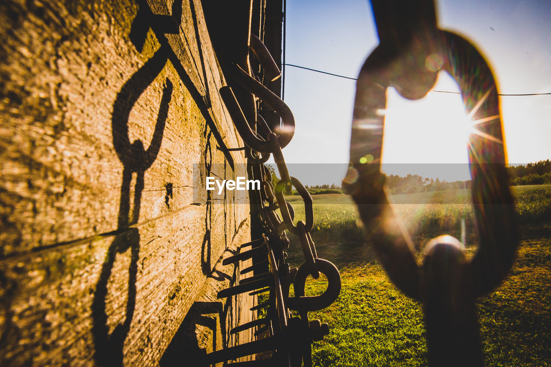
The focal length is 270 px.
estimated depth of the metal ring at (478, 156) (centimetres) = 6.7
